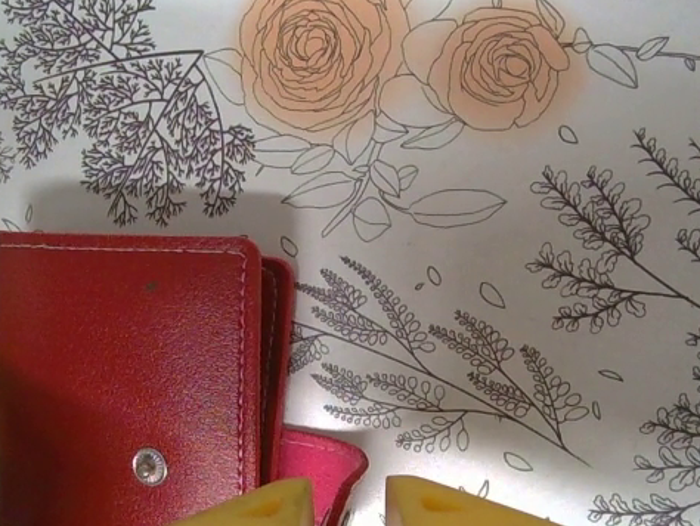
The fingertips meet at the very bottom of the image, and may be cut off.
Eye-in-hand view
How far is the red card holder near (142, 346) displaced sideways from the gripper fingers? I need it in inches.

Should be 1.7in to the left.

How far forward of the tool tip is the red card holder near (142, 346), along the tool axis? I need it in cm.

Something like 3.7cm.

